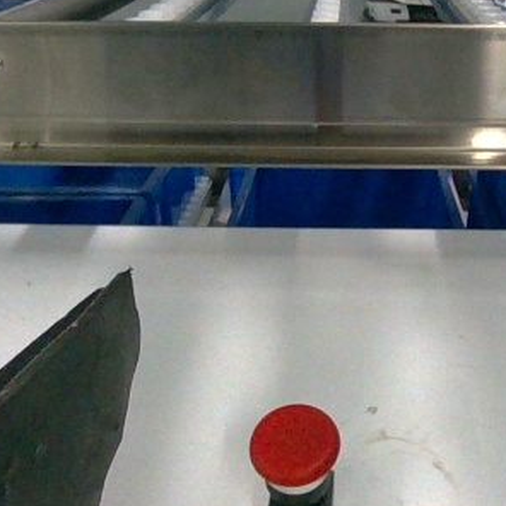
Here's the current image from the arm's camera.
<question>I'd like to know the width of the red button at pixel (296,440). Answer in centimeters. Roughly is fine. Digits only.</question>
<answer>4</answer>
<question>Give me the depth of the red button at pixel (296,440). Answer in centimeters. Roughly is fine. Digits only.</question>
<answer>29</answer>
